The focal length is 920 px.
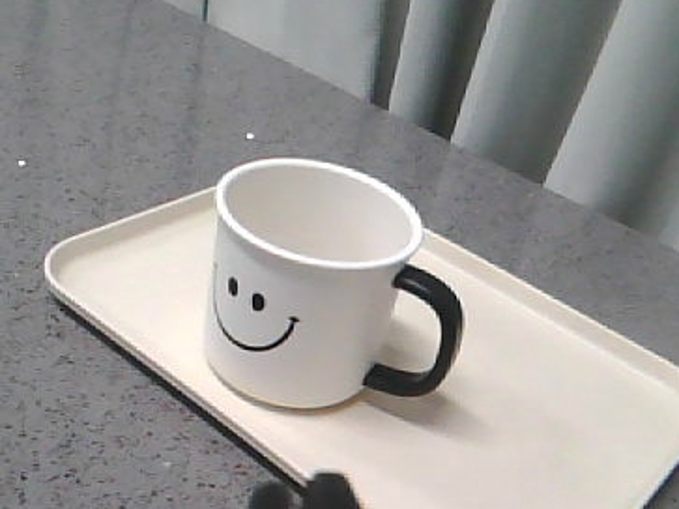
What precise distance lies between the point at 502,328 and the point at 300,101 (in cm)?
30.2

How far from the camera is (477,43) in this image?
741 mm

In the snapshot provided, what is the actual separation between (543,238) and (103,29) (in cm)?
41.4

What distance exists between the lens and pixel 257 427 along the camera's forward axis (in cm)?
41.0

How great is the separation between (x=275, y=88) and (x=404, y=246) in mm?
374

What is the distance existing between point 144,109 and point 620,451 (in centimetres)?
40.9

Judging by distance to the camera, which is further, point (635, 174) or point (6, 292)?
point (635, 174)

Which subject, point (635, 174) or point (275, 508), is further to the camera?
point (635, 174)

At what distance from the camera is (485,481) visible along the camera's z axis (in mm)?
411

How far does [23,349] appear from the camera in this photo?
0.426 m

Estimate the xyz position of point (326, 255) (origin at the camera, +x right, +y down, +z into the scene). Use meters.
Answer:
(-0.007, 0.001, 0.462)

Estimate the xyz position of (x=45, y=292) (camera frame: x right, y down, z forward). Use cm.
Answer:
(-15.1, 2.0, 46.6)

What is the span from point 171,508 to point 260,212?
147 mm

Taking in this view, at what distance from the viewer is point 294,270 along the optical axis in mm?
375

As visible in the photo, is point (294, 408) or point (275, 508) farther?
point (294, 408)

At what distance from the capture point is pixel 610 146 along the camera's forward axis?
666mm

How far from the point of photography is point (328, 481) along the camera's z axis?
4.41 inches

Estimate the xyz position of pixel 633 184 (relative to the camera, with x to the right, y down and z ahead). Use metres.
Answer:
(0.211, -0.050, 0.680)

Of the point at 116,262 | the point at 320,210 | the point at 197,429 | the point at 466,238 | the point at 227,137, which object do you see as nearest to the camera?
the point at 197,429

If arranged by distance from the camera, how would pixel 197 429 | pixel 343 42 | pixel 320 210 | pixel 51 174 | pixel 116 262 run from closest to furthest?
1. pixel 197 429
2. pixel 320 210
3. pixel 116 262
4. pixel 51 174
5. pixel 343 42

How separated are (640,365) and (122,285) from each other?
0.281m

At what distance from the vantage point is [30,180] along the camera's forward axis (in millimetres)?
558

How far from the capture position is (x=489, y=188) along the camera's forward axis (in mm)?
675
